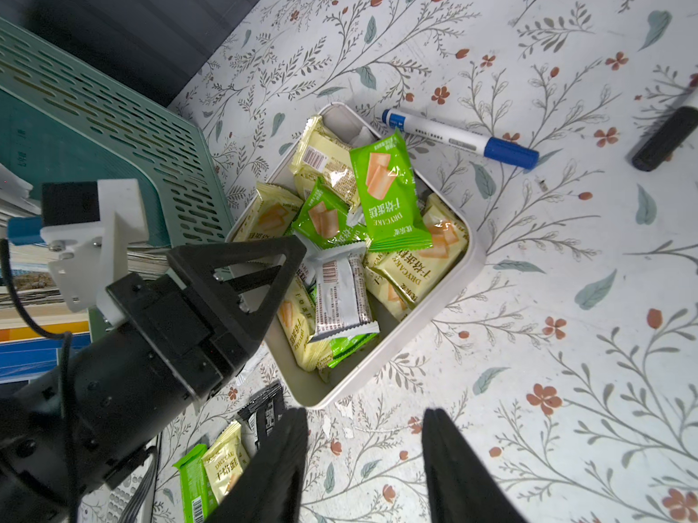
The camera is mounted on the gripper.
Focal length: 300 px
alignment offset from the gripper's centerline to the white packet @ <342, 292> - left 22 millimeters, down 46 millimeters
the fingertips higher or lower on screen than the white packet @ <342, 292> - lower
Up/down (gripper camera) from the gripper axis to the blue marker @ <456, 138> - up
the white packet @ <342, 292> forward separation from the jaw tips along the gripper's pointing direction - 141 millimeters
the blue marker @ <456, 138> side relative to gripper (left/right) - right
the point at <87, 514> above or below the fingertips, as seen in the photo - below
